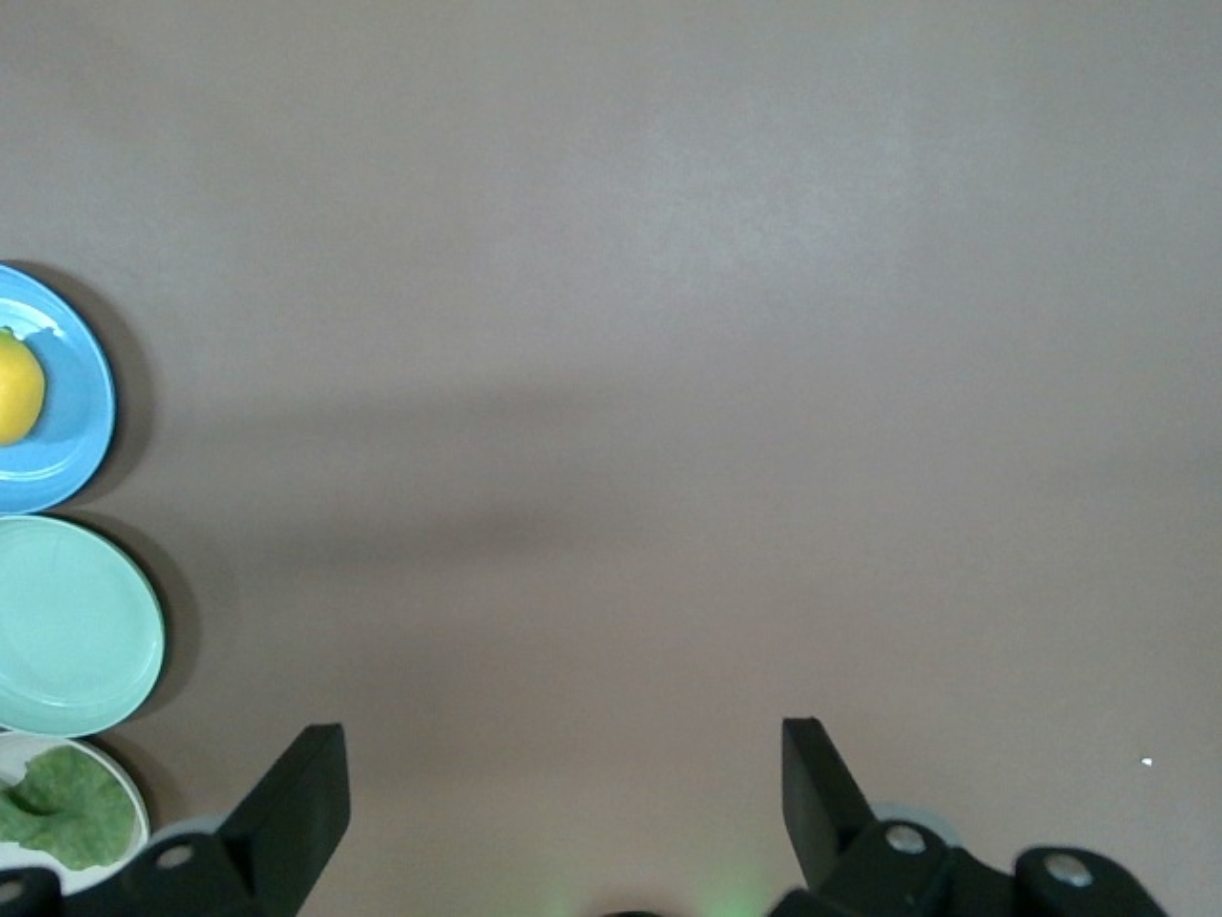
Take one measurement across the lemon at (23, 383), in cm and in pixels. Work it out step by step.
Real size ~ 7.1 cm
Edge pixels: (23, 342), (23, 436)
Size in pixels = 436 - 342 = 94 px
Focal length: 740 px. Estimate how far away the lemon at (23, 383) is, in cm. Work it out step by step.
Distance = focal length * real size / size in pixels = 740 * 7.1 / 94 = 55.9 cm
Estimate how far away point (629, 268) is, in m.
0.563
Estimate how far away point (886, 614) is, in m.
0.630
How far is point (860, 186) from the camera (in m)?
0.549
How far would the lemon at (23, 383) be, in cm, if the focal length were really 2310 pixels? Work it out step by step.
Distance = focal length * real size / size in pixels = 2310 * 7.1 / 94 = 174.5 cm
